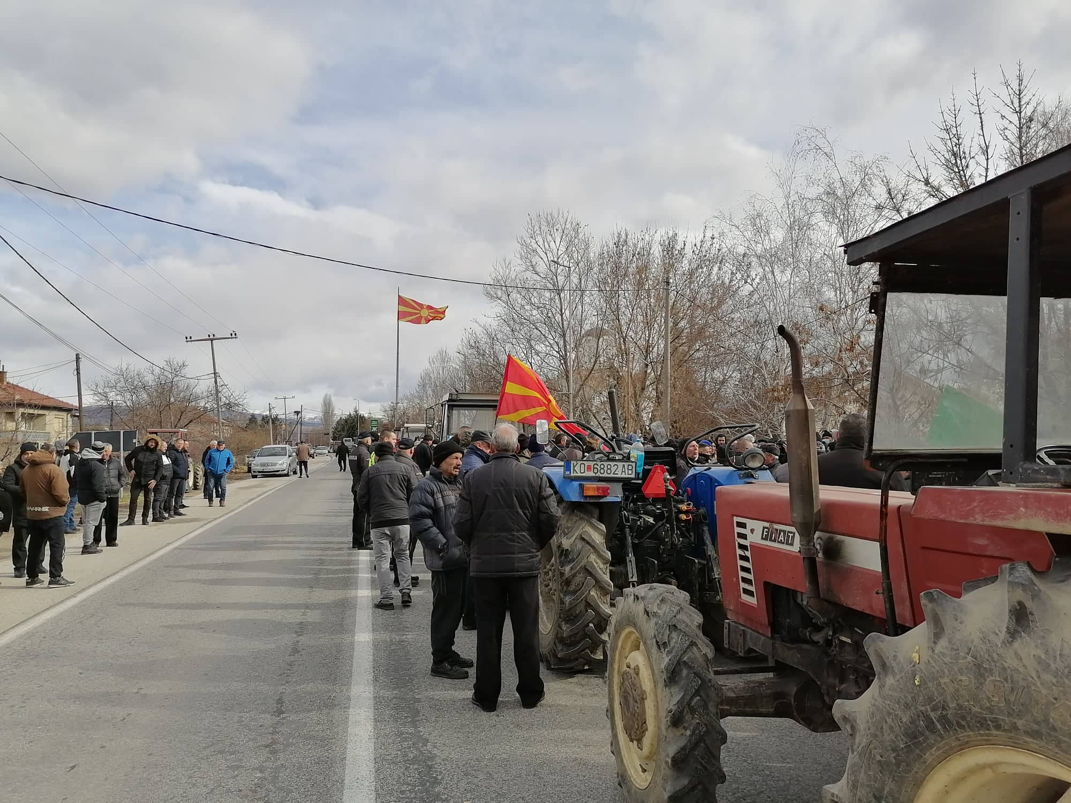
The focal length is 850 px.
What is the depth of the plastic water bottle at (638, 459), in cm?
671.9
